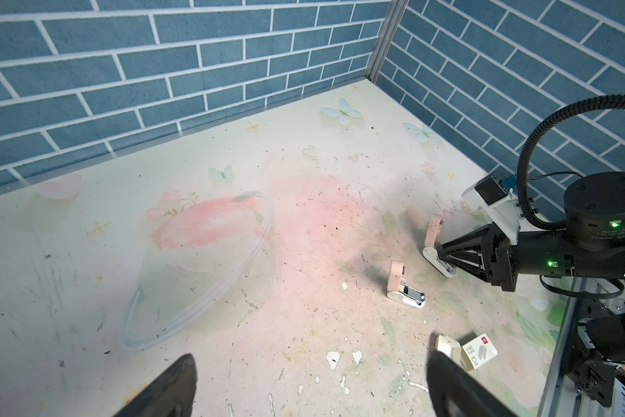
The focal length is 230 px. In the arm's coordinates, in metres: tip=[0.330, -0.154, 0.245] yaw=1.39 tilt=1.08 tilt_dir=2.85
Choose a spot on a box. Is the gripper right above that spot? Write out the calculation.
Box: at (478, 350)
Where the gripper would land: (266, 390)
Error right in the picture ≈ 0.307 m
Error up in the picture ≈ 0.043 m
Picture right, in the arm's axes = (cos(yaw), sin(yaw)) = (cos(1.39), sin(1.39)) = (0.180, 0.984)
Picture up, in the arm's axes = (-sin(yaw), cos(yaw)) = (-0.984, 0.180)
Move = error right × picture right + error up × picture up = 0.307 × (0.180, 0.984) + 0.043 × (-0.984, 0.180) = (0.013, 0.310) m
Target = tip + move = (0.330, -0.154) + (0.013, 0.310) = (0.343, 0.156) m
Length of the move = √(0.013² + 0.310²) = 0.310 m
Lined up (within 0.02 m)? 0.310 ≥ 0.02, so no
